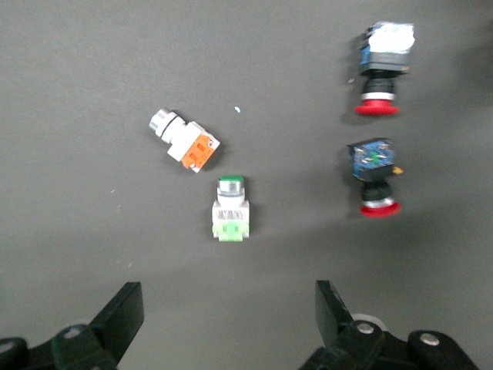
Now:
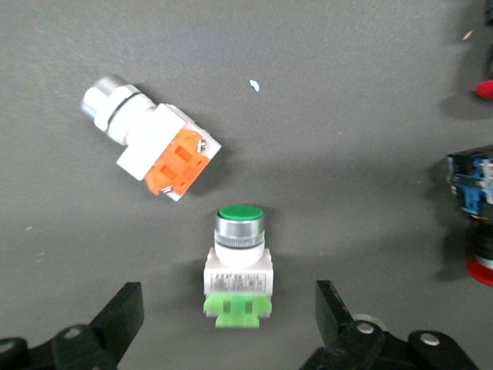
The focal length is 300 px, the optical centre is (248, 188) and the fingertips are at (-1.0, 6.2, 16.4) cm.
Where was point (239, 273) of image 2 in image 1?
[231, 210]
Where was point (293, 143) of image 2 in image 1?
[260, 140]
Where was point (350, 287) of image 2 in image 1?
[295, 222]
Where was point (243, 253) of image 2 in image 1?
[232, 199]
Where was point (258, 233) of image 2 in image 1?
[240, 188]
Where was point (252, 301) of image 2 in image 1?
[238, 226]
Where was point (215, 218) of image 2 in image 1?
[217, 182]
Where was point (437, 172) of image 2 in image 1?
[341, 154]
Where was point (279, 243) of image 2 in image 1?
[253, 197]
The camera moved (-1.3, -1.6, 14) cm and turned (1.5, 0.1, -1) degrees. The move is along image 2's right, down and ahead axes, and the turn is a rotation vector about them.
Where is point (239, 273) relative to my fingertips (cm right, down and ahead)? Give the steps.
Same point in image 1: (231, 210)
Lens distortion: small
Corrected for the turn = (231, 210) rotated by (-1.5, -0.1, 1) degrees = (230, 218)
Parallax in y = 218 − 273 = -55 px
Pixels from centre = 218 − 188 = 30 px
Depth = (focal length × move down − pixels from centre × move ahead) / parallax = (300 × (-1.6) − 30 × 14) / (-55) = (-480 − 420) / (-55) = -900 / (-55) = 16.4 cm
Right of the camera = (x − centre x) × depth / focal length = (239 − 248) × 16.4 / 300 = -0.5 cm
Down from the camera = (y − centre y) × depth / focal length = (273 − 188) × 16.4 / 300 = 4.6 cm
From the fingertips = (right, down, depth) − fingertips = (-0.5, 4.6, 16.4) − (-1.0, 6.2, 16.4) = (0.5, -1.6, 0.0) cm
Between the fingers? maybe
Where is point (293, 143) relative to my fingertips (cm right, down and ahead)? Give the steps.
Same point in image 1: (260, 140)
Lens distortion: small
Corrected for the turn = (260, 140) rotated by (-1.5, -0.1, 1) degrees = (260, 148)
Parallax in x = 260 − 293 = -33 px
Pixels from centre = 260 − 248 = 12 px
Depth = (focal length × move right − pixels from centre × move ahead) / parallax = (300 × (-1.3) − 12 × 14) / (-33) = (-390 − 168) / (-33) = -558 / (-33) = 16.9 cm
Right of the camera = (x − centre x) × depth / focal length = (293 − 248) × 16.9 / 300 = 2.5 cm
Down from the camera = (y − centre y) × depth / focal length = (143 − 188) × 16.9 / 300 = -2.5 cm
From the fingertips = (right, down, depth) − fingertips = (2.5, -2.5, 16.9) − (-1.0, 6.2, 16.4) = (3.5, -8.7, 0.5) cm
Between the fingers? no
